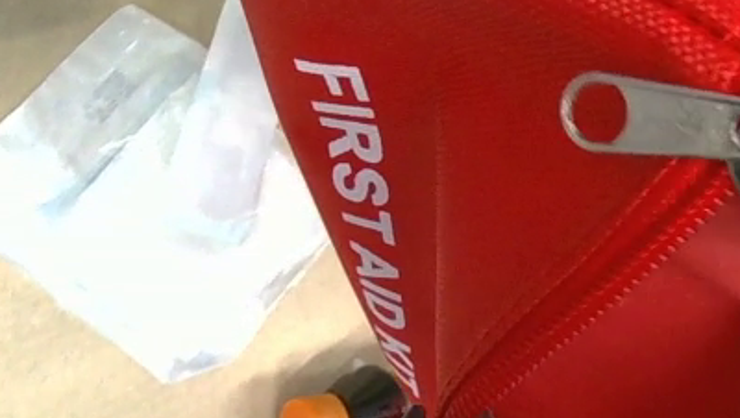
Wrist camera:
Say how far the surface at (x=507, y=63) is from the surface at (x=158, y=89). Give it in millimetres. 187 mm
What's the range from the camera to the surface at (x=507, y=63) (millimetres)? 113 mm
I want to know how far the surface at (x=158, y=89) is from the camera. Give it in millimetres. 278 mm
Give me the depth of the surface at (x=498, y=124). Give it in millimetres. 117 mm
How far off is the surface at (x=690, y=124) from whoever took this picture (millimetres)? 99 mm
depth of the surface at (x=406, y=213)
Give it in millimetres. 138 mm
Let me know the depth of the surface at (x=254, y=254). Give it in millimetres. 291 mm
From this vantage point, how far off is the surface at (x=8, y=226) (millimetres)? 260 mm
